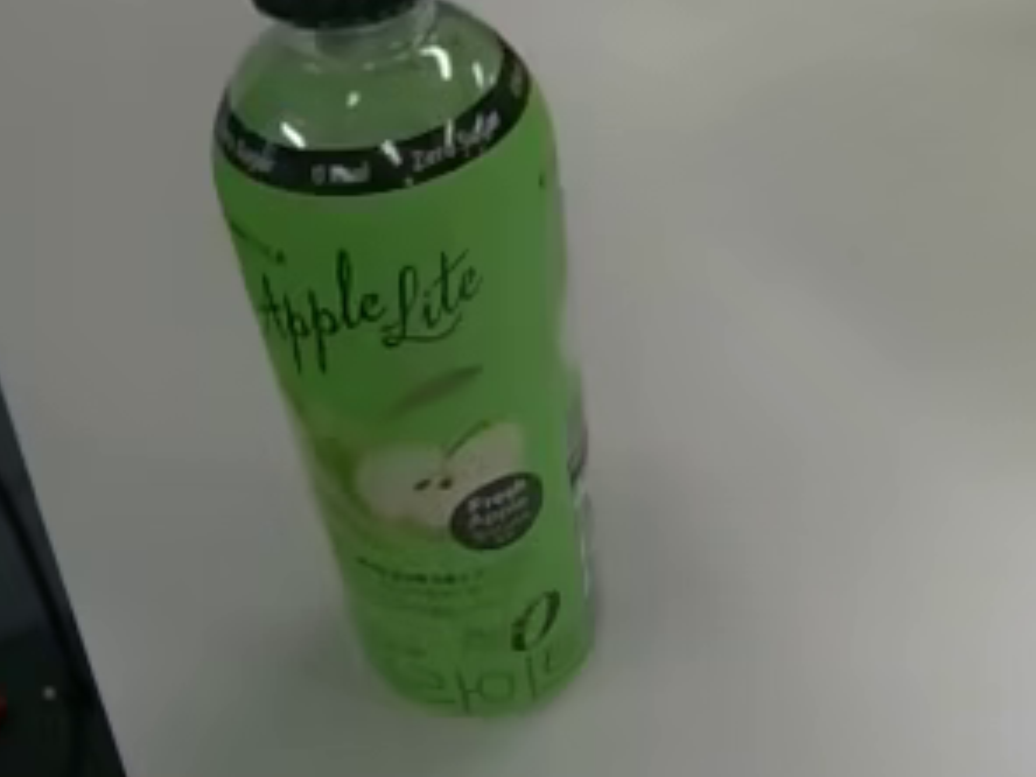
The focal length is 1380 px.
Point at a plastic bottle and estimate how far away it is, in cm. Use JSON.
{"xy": [407, 334], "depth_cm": 24.8}
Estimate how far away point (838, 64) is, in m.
0.539
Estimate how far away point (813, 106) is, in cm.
52.1
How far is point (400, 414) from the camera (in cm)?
26.1
